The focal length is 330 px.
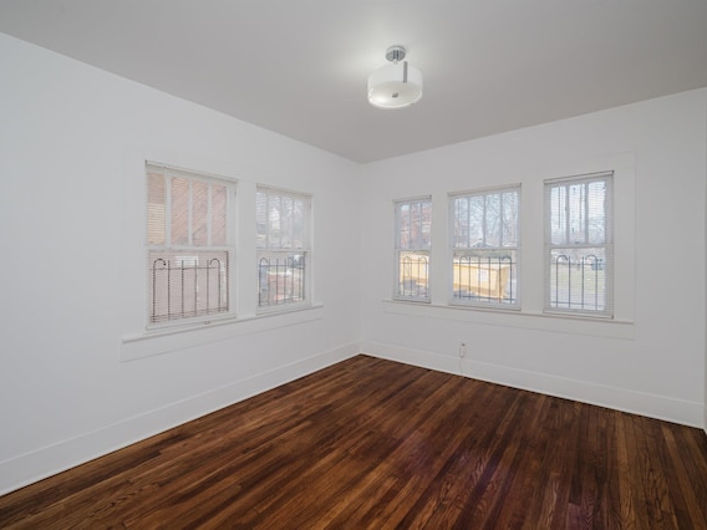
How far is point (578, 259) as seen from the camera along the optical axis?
3.42 metres

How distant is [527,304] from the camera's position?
12.0 feet

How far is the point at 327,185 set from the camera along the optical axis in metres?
4.46

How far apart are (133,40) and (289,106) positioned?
1.26 m

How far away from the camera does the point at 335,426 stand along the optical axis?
284 centimetres

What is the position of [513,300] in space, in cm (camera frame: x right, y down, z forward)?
(188, 42, 386)

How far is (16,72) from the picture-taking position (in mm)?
2125

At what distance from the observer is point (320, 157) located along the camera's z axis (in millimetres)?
4344

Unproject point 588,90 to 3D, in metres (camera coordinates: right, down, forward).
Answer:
(1.99, -1.49, 2.79)

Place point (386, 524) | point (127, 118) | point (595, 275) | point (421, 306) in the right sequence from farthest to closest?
point (421, 306)
point (595, 275)
point (127, 118)
point (386, 524)

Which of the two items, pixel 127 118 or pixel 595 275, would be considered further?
pixel 595 275

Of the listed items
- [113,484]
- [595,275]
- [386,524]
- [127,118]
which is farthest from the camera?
[595,275]

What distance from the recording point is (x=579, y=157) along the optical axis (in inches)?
131

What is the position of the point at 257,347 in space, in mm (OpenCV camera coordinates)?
(-1046, 897, 3556)

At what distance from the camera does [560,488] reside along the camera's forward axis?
6.82 ft

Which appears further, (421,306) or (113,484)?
(421,306)

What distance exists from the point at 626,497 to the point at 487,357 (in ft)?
6.28

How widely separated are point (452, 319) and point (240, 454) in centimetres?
281

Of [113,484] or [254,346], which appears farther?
[254,346]

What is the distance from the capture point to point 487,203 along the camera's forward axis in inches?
158

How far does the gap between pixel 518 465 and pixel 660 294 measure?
6.82 feet

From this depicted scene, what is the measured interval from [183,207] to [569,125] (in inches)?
154

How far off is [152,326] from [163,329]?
0.29 feet
